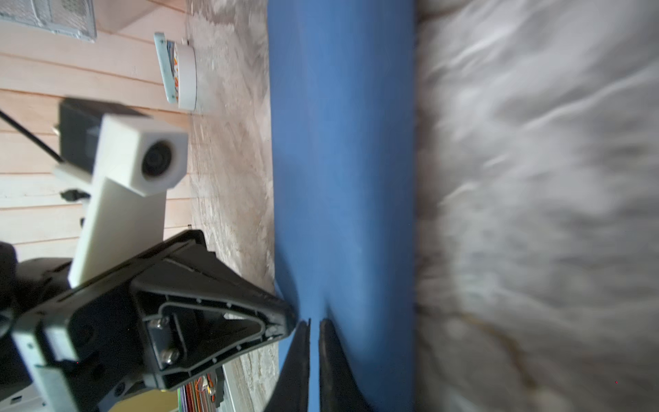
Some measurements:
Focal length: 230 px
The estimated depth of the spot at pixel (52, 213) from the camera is 47.1 cm.
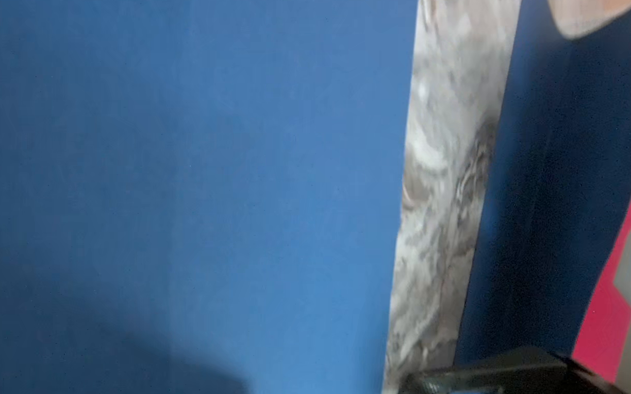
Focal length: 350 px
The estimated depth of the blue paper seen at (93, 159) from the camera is 5.6 cm.
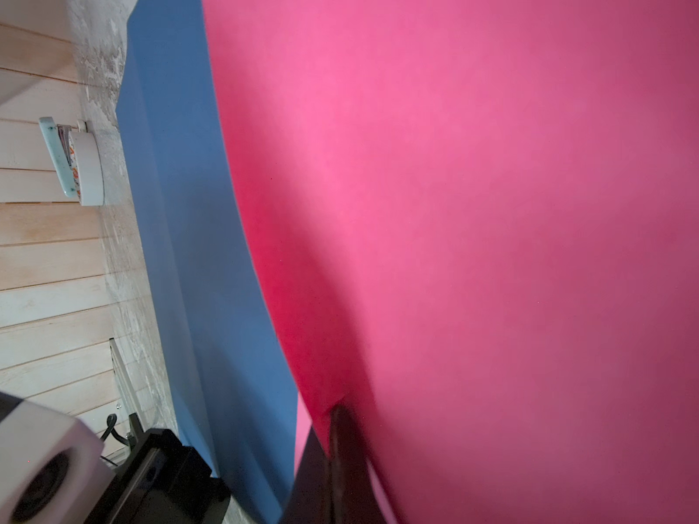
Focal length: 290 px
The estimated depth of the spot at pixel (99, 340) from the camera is 57.1 cm.
